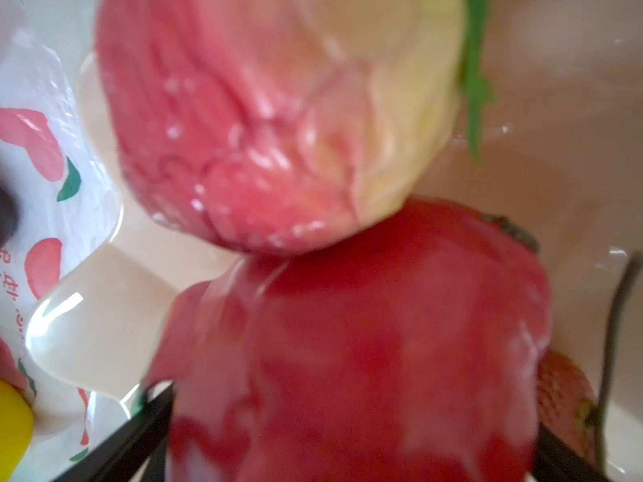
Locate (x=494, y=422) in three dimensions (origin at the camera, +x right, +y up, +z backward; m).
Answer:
(0.036, -0.035, -0.056)

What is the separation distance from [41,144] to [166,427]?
6.97 inches

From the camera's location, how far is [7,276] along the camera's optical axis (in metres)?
0.20

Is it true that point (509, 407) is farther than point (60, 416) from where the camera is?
No

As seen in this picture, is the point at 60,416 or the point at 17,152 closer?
the point at 17,152

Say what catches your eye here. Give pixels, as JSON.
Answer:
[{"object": "small strawberry", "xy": [564, 395]}, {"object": "pink-red fruit", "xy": [272, 125]}]

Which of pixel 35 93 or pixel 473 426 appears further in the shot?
pixel 35 93

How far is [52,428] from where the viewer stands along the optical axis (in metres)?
0.23

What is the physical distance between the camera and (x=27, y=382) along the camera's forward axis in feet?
0.73

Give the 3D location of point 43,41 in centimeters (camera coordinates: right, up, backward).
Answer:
(-14.5, 9.7, -14.3)

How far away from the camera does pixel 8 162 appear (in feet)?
0.56

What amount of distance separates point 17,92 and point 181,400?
0.658 feet

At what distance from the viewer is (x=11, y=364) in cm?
22.2

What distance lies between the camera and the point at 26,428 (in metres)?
0.23

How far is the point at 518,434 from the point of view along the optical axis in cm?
6.0

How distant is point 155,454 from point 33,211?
0.18 metres

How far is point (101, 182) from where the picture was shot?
15.8cm
